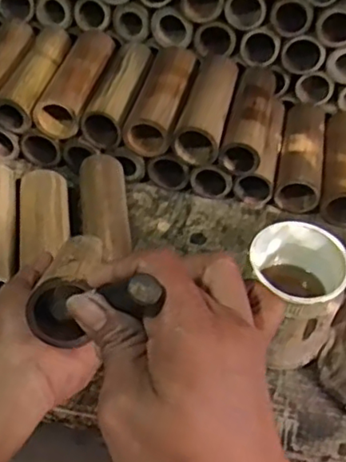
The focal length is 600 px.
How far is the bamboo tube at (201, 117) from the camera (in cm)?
77.4
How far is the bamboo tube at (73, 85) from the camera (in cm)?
79.1
